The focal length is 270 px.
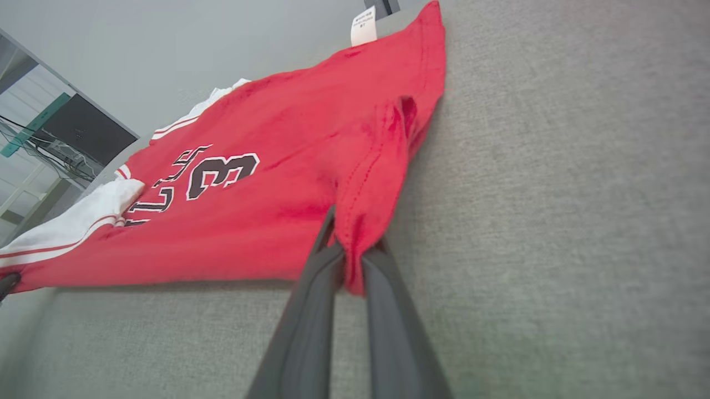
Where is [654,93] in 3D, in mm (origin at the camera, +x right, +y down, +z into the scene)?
(133, -46, 112)

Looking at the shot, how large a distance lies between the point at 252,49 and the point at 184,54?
0.206 metres

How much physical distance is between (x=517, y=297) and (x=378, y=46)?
21.4cm

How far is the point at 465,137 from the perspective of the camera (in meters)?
0.142

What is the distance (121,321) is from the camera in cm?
19.3

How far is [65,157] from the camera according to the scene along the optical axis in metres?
1.628

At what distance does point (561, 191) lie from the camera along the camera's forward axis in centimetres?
10.8

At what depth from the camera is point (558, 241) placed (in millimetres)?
99

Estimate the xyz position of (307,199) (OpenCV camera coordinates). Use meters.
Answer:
(-0.025, 0.001, 0.149)

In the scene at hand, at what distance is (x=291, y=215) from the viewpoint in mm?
153

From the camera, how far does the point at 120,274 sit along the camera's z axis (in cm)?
19.2

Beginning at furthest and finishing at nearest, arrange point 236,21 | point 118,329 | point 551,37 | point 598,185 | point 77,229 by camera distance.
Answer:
point 236,21
point 77,229
point 118,329
point 551,37
point 598,185

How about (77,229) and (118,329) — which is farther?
(77,229)

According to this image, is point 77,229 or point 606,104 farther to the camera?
point 77,229

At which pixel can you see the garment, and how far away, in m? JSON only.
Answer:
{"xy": [266, 165], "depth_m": 0.199}

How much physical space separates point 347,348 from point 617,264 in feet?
0.340

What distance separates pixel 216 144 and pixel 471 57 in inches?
9.00

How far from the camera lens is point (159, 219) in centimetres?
20.5
